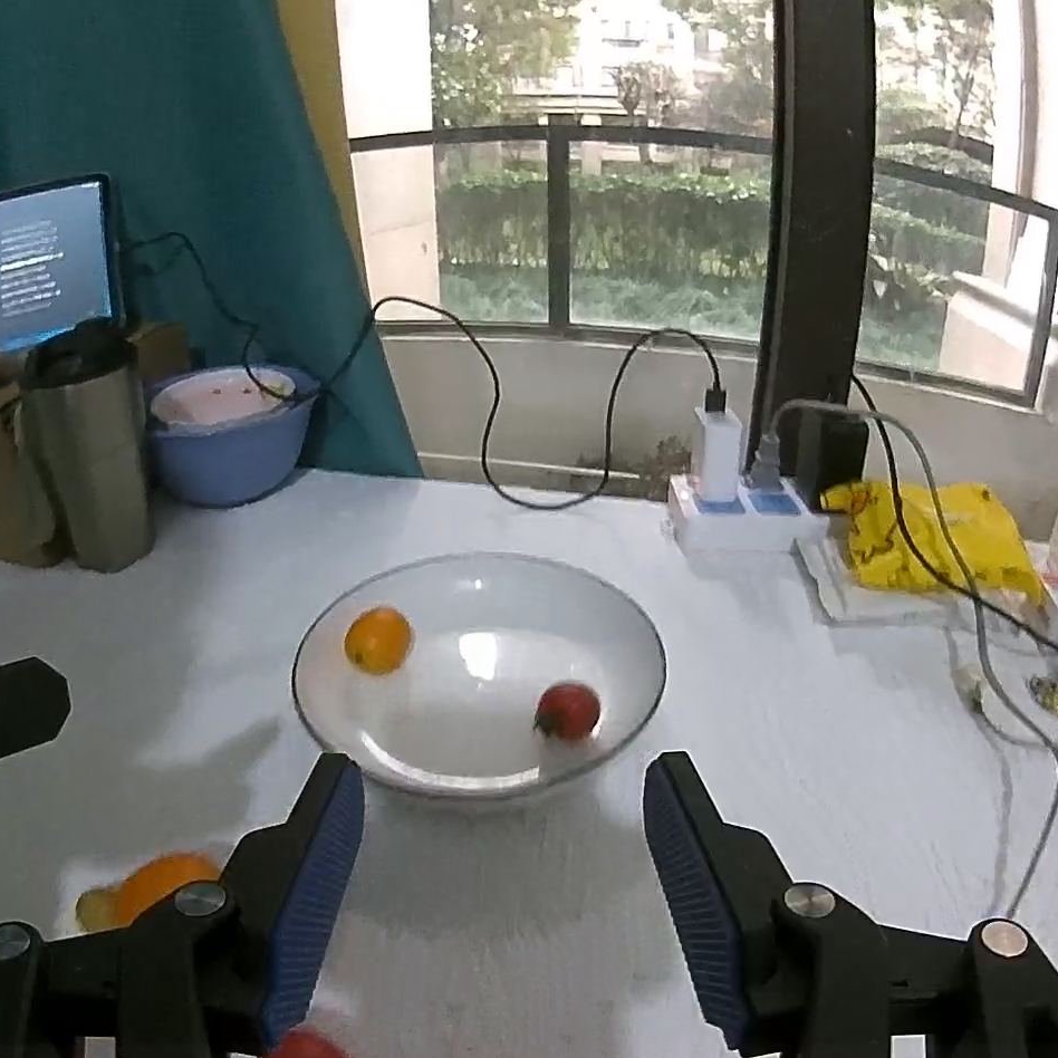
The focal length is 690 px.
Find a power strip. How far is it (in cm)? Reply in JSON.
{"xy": [742, 517], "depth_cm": 42.7}
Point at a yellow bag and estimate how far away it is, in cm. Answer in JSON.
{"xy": [926, 531], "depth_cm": 34.1}
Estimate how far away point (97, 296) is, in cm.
48.6
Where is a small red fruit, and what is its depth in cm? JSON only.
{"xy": [566, 712], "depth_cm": 28.6}
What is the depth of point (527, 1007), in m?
0.20
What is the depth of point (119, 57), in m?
0.41
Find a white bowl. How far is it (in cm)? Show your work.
Pixel: (636, 640)
Opposite edges: (290, 678), (666, 678)
Size in the image = 666 - 290 = 376 px
Actual size ~ 17.1 cm
Distance = focal length * actual size / size in the image = 690 * 17.1 / 376 = 31.4 cm
